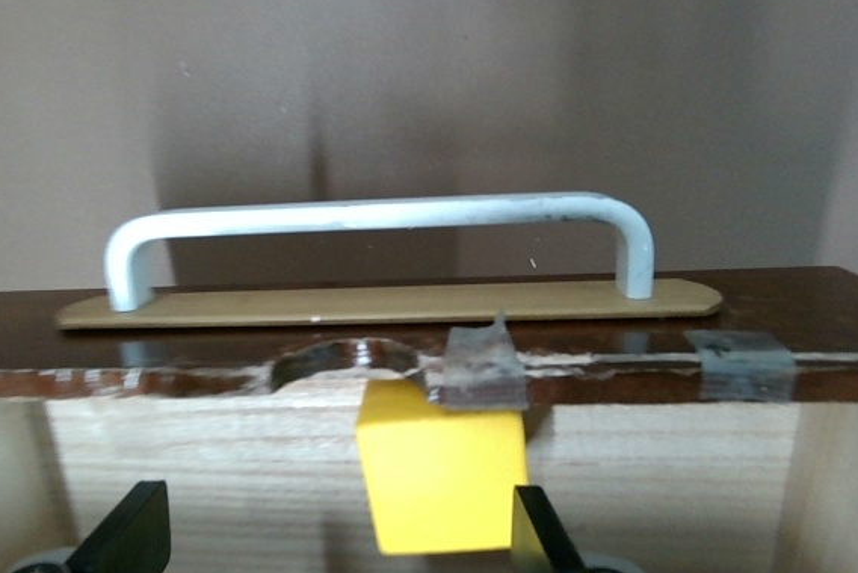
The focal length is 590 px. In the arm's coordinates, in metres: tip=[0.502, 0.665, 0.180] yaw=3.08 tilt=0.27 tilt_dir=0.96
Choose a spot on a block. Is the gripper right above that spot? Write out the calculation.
Block: pixel (440, 466)
Going straight down, the gripper lands at: (359, 450)
Gap right in the image ≈ 0.025 m
Gap up in the image ≈ -0.005 m
Image right, in the arm's axes = (cos(yaw), sin(yaw)) = (cos(3.08), sin(3.08)) = (-0.998, 0.062)
Image up, in the arm's axes = (-sin(yaw), cos(yaw)) = (-0.062, -0.998)
Move = gap right × image right + gap up × image up = 0.025 × (-0.998, 0.062) + (-0.005) × (-0.062, -0.998) = (-0.025, 0.007) m
Goal = tip + move = (0.502, 0.665) + (-0.025, 0.007) = (0.477, 0.672) m
Distance to move = √((-0.025)² + 0.007²) = 0.026 m
Lined up (within 0.02 m)? 0.026 ≥ 0.02, so no
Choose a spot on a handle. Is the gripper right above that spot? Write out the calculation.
Handle: pixel (381, 213)
Going straight down, the gripper lands at: (359, 450)
Gap right in the image ≈ 0.005 m
Gap up in the image ≈ 0.073 m
Image right, in the arm's axes = (cos(yaw), sin(yaw)) = (cos(3.08), sin(3.08)) = (-0.998, 0.062)
Image up, in the arm's axes = (-sin(yaw), cos(yaw)) = (-0.062, -0.998)
Move = gap right × image right + gap up × image up = 0.005 × (-0.998, 0.062) + 0.073 × (-0.062, -0.998) = (-0.010, -0.073) m
Goal = tip + move = (0.502, 0.665) + (-0.010, -0.073) = (0.492, 0.592) m
Distance to move = √((-0.010)² + (-0.073)²) = 0.074 m
Lined up (within 0.02 m)? 0.074 ≥ 0.02, so no
